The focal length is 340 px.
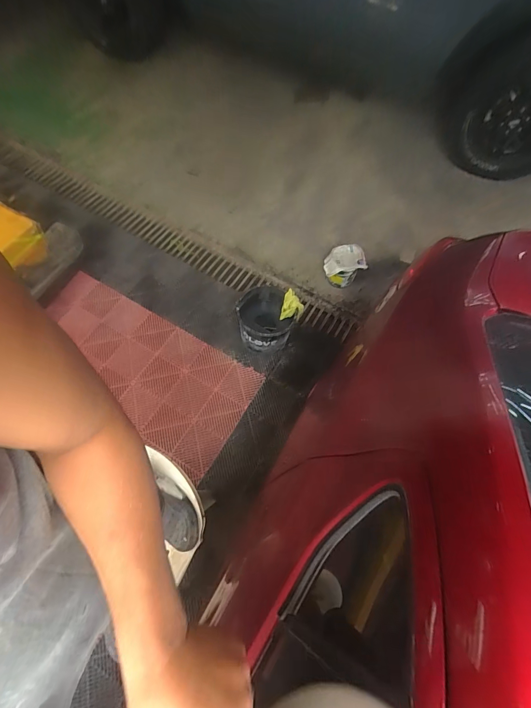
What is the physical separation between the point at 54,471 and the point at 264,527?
2.211ft

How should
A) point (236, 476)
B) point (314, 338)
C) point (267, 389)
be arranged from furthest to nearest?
point (314, 338) → point (267, 389) → point (236, 476)

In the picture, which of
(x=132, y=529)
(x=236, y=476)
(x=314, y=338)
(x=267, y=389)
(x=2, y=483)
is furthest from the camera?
(x=314, y=338)

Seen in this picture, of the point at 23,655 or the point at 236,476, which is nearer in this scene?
the point at 23,655

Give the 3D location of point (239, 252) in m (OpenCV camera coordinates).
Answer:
(-0.184, -0.723, 2.446)

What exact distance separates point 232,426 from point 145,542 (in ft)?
5.020

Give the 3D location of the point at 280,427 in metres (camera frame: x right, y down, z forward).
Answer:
(0.080, 0.387, 1.808)

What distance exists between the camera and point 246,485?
168.1cm

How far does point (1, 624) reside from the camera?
0.870 feet

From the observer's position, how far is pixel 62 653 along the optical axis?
364 mm

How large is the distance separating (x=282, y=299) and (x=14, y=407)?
5.515ft

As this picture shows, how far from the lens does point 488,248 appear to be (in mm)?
930

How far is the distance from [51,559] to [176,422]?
155.0 cm

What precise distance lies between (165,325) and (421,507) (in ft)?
5.938

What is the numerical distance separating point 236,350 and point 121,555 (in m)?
1.741

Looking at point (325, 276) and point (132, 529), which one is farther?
point (325, 276)

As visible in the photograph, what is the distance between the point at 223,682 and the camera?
28.8cm

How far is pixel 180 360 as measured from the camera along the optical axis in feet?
6.539

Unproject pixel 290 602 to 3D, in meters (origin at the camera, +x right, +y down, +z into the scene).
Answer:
(0.040, 0.400, 0.553)

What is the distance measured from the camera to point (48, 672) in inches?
13.55

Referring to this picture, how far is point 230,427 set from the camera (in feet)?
6.011

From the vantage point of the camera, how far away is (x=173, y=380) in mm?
1948

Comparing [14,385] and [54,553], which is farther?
[54,553]
